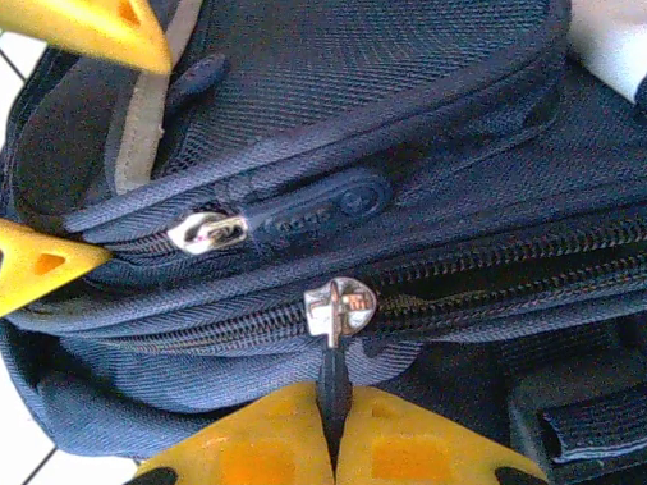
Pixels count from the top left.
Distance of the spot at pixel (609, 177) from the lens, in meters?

around 0.098 m

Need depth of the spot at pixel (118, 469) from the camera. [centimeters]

around 30.9 cm

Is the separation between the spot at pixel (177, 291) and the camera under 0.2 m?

yes

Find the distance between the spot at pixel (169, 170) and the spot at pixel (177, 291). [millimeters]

around 27 mm

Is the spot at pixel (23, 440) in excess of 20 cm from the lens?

yes

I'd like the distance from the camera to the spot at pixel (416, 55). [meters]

around 0.112 m

